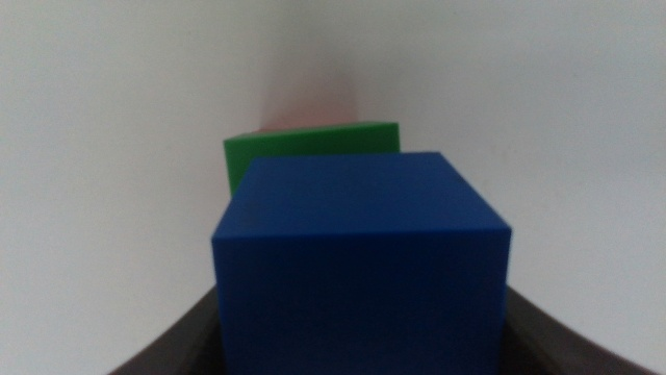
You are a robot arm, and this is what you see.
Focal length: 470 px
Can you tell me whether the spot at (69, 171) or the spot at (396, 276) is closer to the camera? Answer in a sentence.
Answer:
Of the spot at (69, 171) and the spot at (396, 276), the lower depth value goes to the spot at (396, 276).
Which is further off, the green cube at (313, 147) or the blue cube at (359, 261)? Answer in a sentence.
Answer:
Between the green cube at (313, 147) and the blue cube at (359, 261), the more distant from the lens is the green cube.
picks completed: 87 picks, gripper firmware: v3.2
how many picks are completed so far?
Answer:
87 picks
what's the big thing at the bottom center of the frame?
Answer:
It's a blue cube-shaped block.
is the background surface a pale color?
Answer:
Yes, the surface behind everything is pale grey or off-white.
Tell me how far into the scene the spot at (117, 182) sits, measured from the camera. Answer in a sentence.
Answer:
The distance between the lens and the spot at (117, 182) is 0.231 m.
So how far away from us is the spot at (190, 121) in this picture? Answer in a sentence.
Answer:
Judging by eye, the spot at (190, 121) is 0.228 m from the camera.
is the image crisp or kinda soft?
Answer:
It's a bit soft and hazy, with low contrast overall.
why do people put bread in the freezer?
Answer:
Freezing slows mold and staling, so the bread keeps longer.
